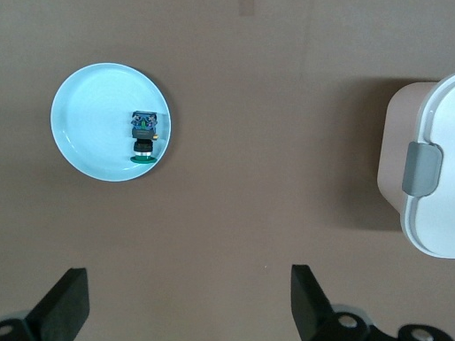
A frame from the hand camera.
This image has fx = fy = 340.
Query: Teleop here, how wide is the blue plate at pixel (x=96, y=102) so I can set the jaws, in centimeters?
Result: Best guess: 18.4cm.
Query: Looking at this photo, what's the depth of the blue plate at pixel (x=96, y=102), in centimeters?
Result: Maybe 53.7cm.
